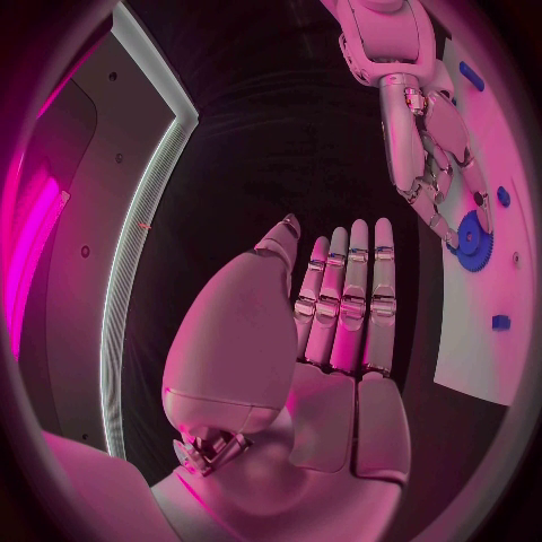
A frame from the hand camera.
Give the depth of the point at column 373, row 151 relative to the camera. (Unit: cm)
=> 64.5
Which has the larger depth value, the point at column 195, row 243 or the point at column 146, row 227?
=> point at column 146, row 227
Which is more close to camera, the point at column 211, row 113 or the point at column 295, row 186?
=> point at column 295, row 186
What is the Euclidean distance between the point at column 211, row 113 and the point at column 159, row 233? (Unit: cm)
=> 114.6
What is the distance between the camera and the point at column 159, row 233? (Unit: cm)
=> 103.6
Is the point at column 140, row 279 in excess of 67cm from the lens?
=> yes
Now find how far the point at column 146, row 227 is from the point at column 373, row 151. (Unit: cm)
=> 178.2
